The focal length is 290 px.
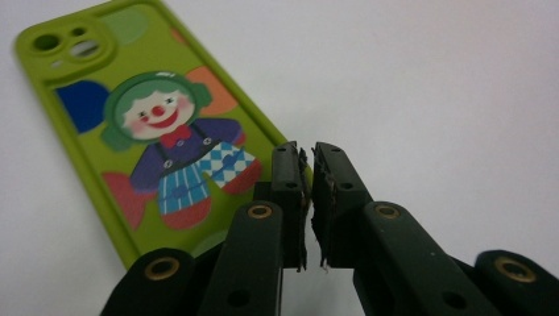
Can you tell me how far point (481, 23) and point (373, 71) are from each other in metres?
0.099

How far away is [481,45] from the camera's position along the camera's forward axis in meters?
0.183

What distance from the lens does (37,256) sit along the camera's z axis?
105mm

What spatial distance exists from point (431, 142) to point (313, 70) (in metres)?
0.073

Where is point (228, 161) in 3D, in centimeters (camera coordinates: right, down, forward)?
(-2.1, 0.1, 11.7)

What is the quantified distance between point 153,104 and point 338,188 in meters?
0.093

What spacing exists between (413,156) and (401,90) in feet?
0.136

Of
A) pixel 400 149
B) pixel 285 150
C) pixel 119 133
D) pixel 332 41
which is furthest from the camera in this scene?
pixel 332 41

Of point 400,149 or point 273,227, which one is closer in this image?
point 273,227

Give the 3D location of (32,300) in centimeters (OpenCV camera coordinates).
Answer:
(-8.6, 5.0, 9.9)

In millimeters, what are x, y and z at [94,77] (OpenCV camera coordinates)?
(-86, -38, 132)

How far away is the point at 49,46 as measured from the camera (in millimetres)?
141

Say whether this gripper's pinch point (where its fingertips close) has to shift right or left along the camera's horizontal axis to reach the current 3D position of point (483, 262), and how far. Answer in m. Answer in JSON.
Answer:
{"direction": "right", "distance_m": 0.031}

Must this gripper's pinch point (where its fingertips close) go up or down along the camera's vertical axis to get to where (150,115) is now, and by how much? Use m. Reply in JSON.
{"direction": "up", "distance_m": 0.026}

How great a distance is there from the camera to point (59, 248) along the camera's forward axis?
10.7 cm

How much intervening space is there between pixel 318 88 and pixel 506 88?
115 mm

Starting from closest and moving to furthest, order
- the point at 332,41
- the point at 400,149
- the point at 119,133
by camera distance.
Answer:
the point at 119,133, the point at 400,149, the point at 332,41

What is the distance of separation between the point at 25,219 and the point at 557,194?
23.6 cm

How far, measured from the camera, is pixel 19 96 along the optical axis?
5.33 inches

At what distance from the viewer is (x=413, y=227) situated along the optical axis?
2.60 inches

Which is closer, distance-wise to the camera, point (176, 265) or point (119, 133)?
point (176, 265)

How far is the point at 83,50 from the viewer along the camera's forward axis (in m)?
0.137

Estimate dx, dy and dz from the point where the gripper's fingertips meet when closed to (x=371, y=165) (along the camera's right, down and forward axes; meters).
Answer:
(0.034, -0.004, 0.022)

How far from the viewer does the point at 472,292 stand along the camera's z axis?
0.048m

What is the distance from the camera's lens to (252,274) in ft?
0.167

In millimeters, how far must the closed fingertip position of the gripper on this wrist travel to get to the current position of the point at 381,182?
42

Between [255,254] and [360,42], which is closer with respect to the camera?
[255,254]
